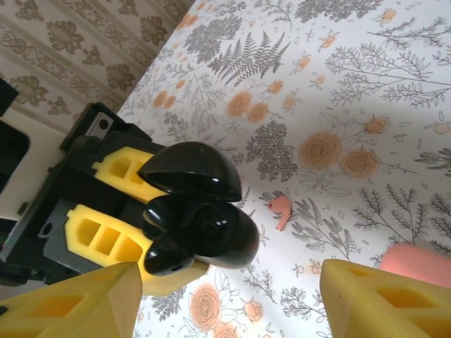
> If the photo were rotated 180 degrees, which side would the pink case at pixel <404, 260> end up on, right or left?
Left.
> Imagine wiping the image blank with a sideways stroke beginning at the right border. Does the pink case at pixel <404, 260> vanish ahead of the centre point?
Yes.
